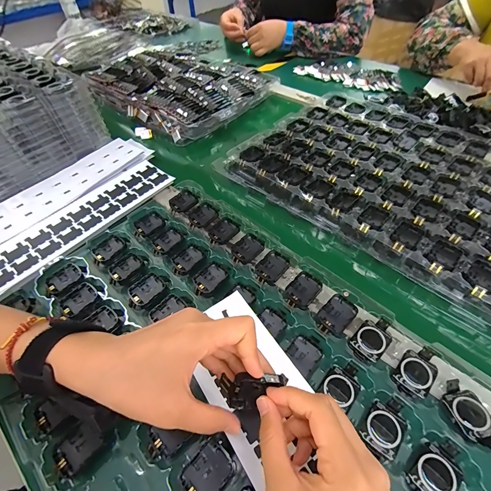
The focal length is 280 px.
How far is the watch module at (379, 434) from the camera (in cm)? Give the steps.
Endpoints: (400, 403), (371, 451)
True size ≈ 5.1 cm
Apparent size = √((400 − 371)² + (451 − 403)²) = 56 px
Depth = focal length × true size / apparent size = 280 × 5.1 / 56 = 25.5 cm
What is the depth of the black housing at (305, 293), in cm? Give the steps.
Endpoints: (313, 277), (290, 305)
True size ≈ 4.3 cm
Apparent size = √((313 − 290)² + (305 − 277)²) = 36 px
Depth = focal length × true size / apparent size = 280 × 4.3 / 36 = 33.4 cm
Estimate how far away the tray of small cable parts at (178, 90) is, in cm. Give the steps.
Endpoints: (83, 73), (243, 113)
True size ≈ 42.1 cm
Apparent size = √((243 − 83)² + (113 − 73)²) = 165 px
Depth = focal length × true size / apparent size = 280 × 42.1 / 165 = 71.4 cm
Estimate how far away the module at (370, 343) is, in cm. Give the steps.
Endpoints: (356, 329), (384, 352)
True size ≈ 3.8 cm
Apparent size = √((384 − 356)² + (352 − 329)²) = 36 px
Depth = focal length × true size / apparent size = 280 × 3.8 / 36 = 29.6 cm
